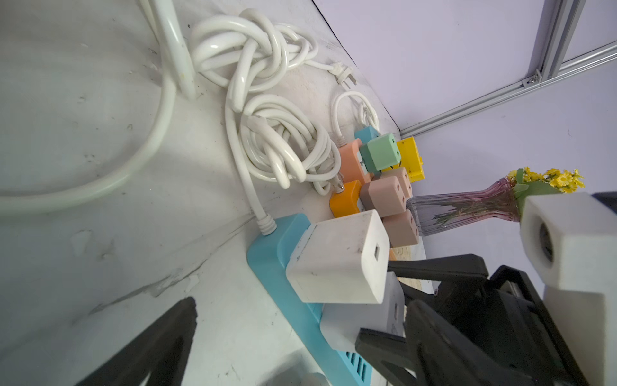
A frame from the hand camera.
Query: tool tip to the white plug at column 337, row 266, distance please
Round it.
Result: The gap is 4 cm.
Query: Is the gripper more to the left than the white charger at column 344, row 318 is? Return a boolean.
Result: true
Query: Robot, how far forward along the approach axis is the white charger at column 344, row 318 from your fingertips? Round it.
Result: 4 cm from the fingertips.
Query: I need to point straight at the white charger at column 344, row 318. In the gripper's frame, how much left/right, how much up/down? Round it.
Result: It's 3 cm right and 6 cm down.
